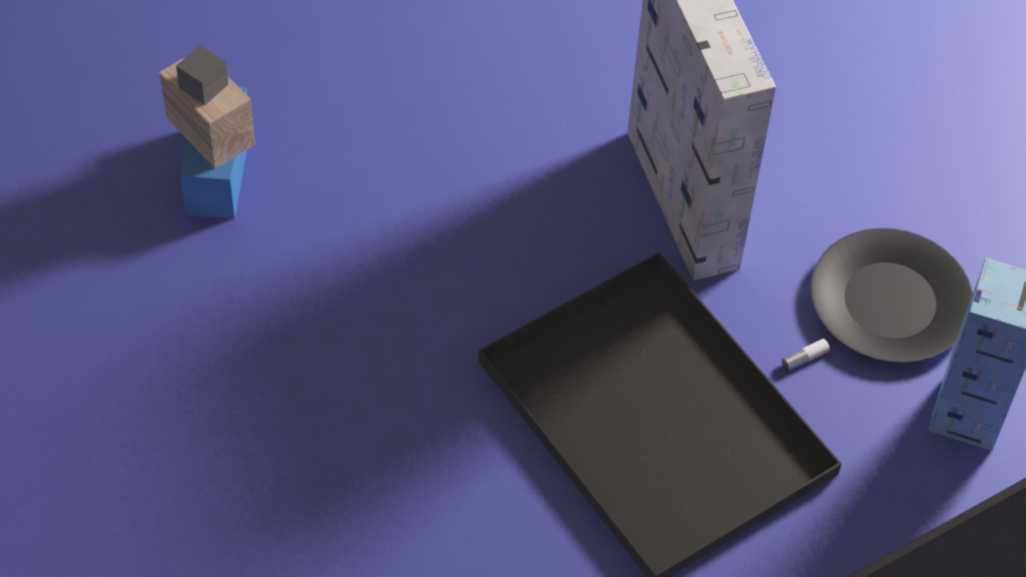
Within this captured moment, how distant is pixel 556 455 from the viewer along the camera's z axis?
2.199m

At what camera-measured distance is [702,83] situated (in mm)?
2145

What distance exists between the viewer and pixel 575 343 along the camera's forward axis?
228.5 centimetres

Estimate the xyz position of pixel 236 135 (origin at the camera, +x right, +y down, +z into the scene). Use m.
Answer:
(-0.286, -0.158, 2.302)

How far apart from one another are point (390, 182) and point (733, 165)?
408mm

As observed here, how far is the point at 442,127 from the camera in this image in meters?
2.446

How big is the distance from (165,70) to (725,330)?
634mm

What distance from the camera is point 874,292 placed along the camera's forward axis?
2331 mm

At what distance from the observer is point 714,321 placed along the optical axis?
7.507 feet

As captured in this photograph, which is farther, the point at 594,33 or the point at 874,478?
the point at 594,33

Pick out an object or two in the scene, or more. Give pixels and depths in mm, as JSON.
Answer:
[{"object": "box", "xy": [985, 359], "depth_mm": 2115}, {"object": "tray", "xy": [658, 416], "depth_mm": 2238}]

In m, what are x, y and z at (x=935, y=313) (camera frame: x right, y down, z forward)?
(0.439, 0.026, 2.318)

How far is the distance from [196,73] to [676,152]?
1.619 ft

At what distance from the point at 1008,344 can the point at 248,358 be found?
2.472ft

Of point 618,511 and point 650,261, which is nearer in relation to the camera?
point 618,511

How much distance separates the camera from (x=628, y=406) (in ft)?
7.360

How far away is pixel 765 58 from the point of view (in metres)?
2.517

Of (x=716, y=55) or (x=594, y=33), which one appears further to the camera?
(x=594, y=33)
